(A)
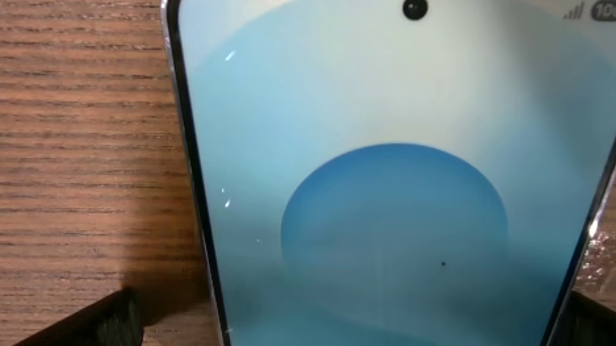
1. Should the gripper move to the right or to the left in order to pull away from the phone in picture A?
Left
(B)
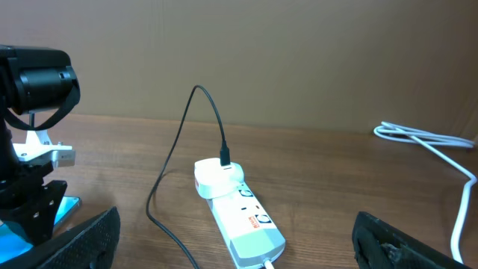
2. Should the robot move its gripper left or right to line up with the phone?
Left
